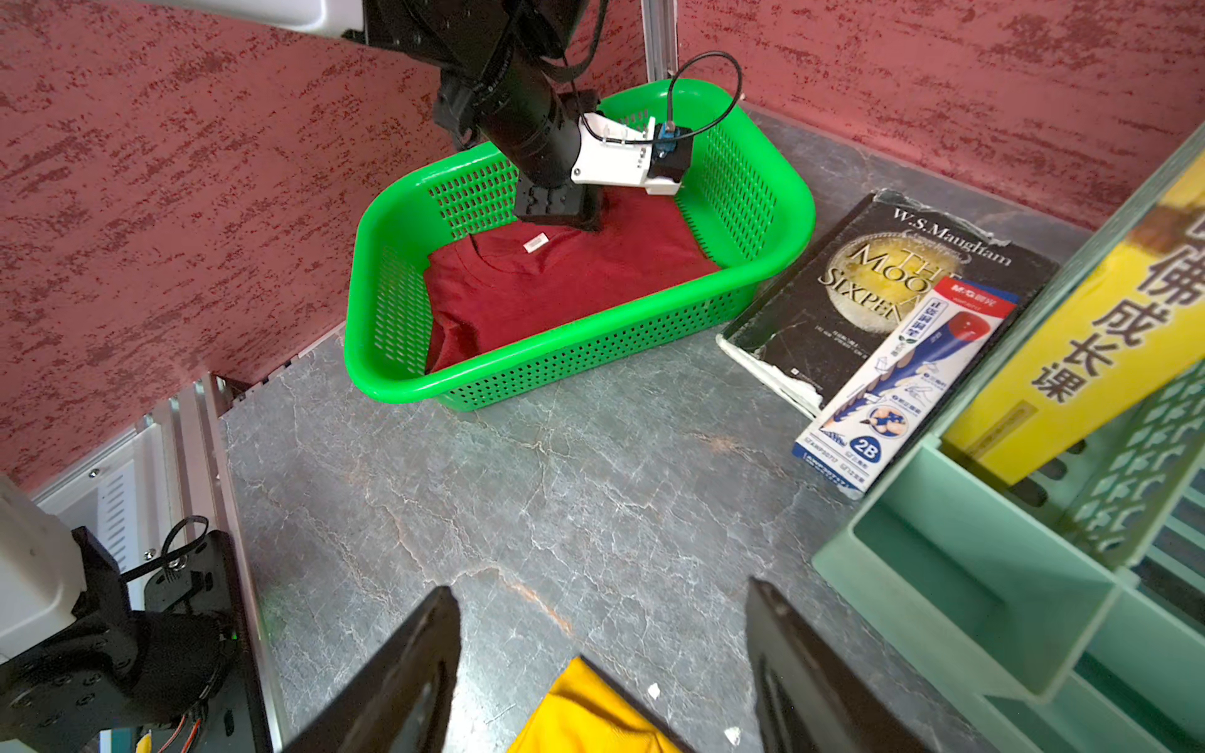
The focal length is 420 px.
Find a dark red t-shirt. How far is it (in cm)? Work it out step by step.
Location: (504, 293)
Endpoints: (433, 310), (684, 221)
Size in pixels = sqrt((684 - 433)^2 + (310 - 221)^2) = 266 px
True size: about 27.0 cm
Depth = focal length * true size / size in pixels = 420 * 27.0 / 266 = 42.6 cm
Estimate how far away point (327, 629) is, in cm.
32.5
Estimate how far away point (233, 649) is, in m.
0.323
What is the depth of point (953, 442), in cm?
25.3
